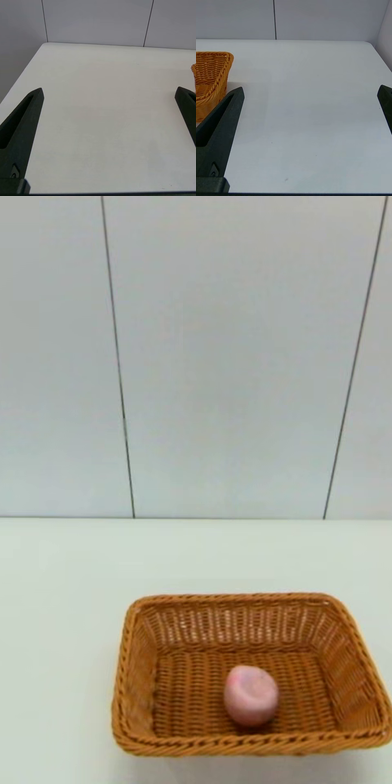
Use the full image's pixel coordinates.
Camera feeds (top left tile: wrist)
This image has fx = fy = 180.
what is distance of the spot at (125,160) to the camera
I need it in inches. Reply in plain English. The spot at (125,160) appears at a camera distance of 12.6 in.
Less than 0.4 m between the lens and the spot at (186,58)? Nope.
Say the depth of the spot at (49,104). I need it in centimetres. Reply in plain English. Relative to the camera, the spot at (49,104) sits at a depth of 42.0 cm.
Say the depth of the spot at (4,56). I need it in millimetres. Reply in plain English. From the lens, the spot at (4,56) is about 748 mm away.
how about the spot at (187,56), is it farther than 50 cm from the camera Yep.
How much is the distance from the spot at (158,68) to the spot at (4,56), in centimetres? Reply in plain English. The real-world distance between the spot at (158,68) and the spot at (4,56) is approximately 62.3 cm.
